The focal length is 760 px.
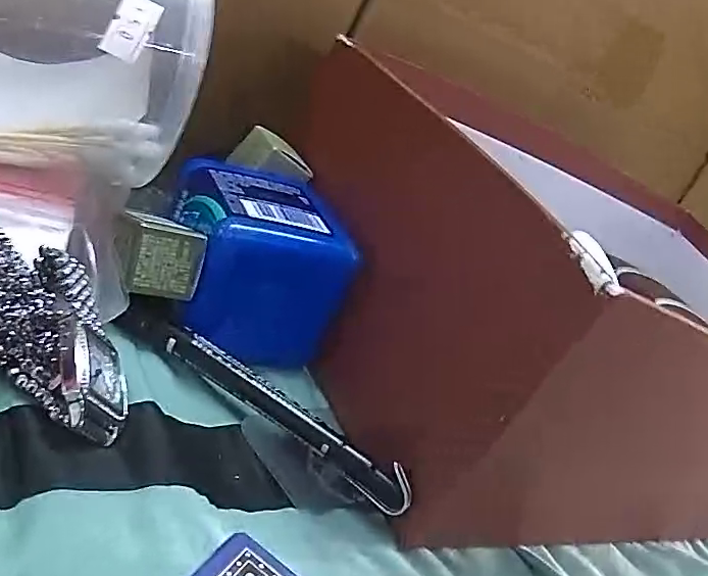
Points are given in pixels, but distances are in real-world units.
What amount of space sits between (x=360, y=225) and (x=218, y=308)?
0.061m

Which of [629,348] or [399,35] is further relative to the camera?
[399,35]

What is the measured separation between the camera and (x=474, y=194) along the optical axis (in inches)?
9.04

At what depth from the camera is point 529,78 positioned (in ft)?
1.320

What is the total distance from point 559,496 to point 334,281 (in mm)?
105

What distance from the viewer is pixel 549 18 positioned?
381 millimetres

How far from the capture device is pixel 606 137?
0.463m

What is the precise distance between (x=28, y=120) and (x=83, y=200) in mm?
37

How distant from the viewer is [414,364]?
238 mm

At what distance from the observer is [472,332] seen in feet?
0.724

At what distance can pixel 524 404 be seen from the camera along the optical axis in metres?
0.200

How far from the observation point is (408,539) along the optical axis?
0.226 metres

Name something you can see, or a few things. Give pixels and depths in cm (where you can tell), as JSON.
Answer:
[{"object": "clear plastic tub", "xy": [62, 47]}, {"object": "brown box", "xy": [532, 384], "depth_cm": 19.9}, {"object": "blue plastic case", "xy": [266, 272], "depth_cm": 24.7}, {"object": "black strap", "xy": [32, 466], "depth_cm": 17.6}, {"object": "black pen", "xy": [276, 410], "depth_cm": 23.2}]

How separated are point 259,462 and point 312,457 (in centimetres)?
2.1

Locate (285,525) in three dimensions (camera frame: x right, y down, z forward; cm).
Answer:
(-1.9, 6.7, 20.8)

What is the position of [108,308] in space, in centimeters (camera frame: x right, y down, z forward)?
(-7.3, 0.5, 21.9)

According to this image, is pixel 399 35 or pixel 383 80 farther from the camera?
pixel 399 35
